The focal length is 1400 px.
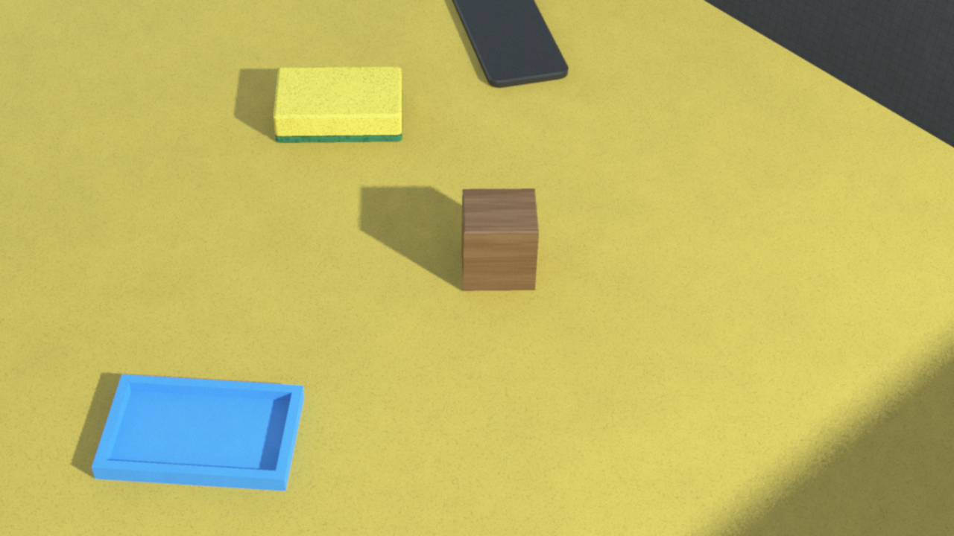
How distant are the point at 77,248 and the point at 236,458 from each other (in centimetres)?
23.4

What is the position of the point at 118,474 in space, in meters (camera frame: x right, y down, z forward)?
(-0.219, 0.126, 0.853)

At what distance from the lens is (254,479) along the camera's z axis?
0.847m

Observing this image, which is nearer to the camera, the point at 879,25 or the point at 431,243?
the point at 431,243

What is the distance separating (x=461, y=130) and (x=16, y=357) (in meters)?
0.383

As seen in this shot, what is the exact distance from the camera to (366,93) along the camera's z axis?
109.2 cm

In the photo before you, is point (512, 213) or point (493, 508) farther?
point (512, 213)

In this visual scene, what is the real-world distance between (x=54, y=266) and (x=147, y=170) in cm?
11.6

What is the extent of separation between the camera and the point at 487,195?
964 millimetres

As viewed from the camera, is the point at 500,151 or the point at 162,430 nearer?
the point at 162,430

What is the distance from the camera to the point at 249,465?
2.832 ft

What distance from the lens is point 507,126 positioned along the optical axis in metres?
1.109

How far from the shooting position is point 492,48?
116.9 centimetres

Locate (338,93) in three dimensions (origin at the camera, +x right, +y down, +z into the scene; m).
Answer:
(-0.108, -0.137, 1.091)

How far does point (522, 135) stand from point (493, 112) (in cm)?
3.6

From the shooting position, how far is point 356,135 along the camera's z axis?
1086 mm

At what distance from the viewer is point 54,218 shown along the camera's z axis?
40.29 inches
